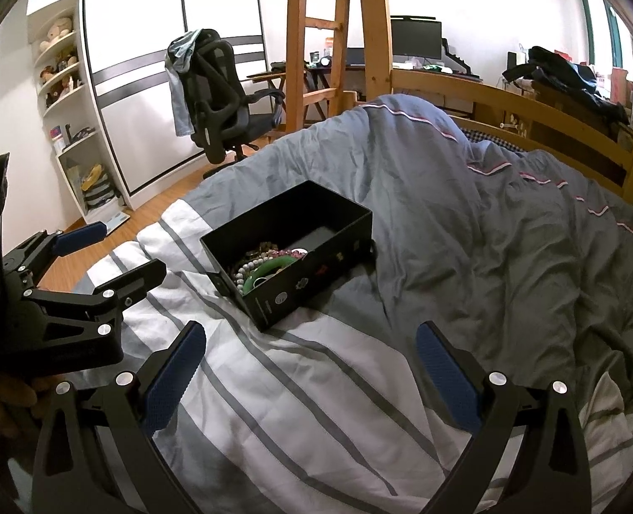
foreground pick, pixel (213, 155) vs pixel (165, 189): pixel (213, 155)
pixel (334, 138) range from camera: 475 mm
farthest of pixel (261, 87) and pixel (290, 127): pixel (261, 87)
